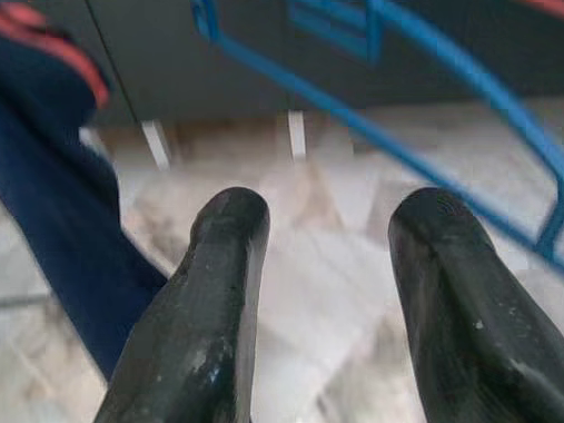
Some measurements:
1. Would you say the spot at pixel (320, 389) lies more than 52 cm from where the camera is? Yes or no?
yes
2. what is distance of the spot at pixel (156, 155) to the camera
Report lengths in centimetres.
125.0
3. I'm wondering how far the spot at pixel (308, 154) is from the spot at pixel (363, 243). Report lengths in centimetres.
33.9
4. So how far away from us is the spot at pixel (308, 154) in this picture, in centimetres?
123.7
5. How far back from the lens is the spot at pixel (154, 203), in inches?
46.4
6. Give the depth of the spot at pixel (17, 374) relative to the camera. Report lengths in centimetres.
90.2
